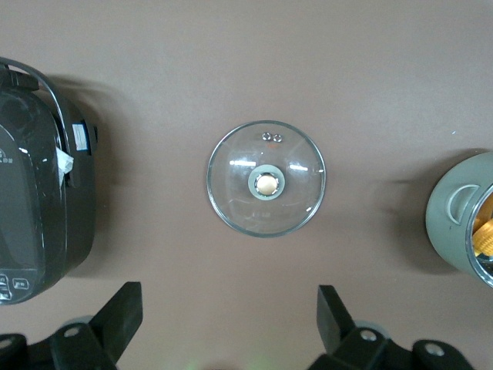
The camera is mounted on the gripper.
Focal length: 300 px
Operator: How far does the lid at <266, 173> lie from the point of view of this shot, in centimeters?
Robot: Estimated at 55.8 cm.
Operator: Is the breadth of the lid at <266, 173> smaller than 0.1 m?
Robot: No
